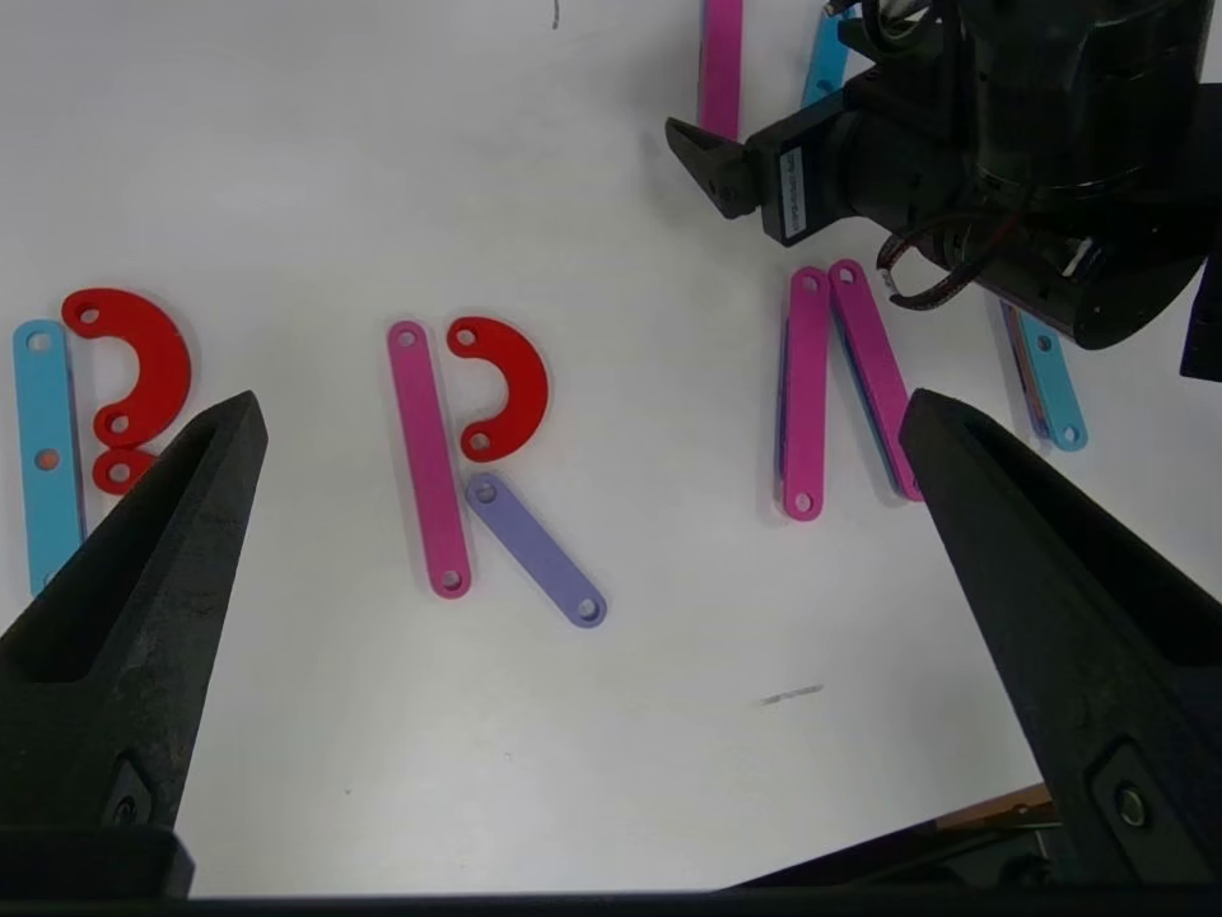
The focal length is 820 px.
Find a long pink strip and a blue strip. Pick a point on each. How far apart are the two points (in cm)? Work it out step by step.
Long pink strip: at (810, 284), depth: about 42.4 cm
Blue strip: at (52, 479), depth: about 33.7 cm
Offset across the image: about 35.6 cm
Depth offset = 42.4 - 33.7 = 8.7 cm
Distance = sqrt(offset across the image^2 + depth offset^2) = sqrt(35.6^2 + 8.7^2) = 36.6 cm
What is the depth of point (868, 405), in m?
0.424
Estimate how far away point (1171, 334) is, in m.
0.471
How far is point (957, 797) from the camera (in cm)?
39.6
